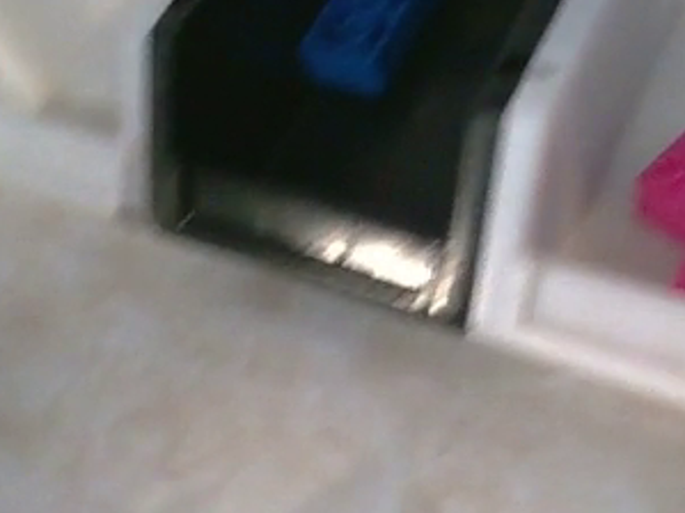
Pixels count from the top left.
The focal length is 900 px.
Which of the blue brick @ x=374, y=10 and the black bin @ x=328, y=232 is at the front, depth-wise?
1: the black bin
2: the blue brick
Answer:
1
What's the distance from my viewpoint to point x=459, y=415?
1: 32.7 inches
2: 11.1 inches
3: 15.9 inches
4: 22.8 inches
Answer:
2
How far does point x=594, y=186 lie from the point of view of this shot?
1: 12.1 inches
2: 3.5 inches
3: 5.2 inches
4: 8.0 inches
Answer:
1
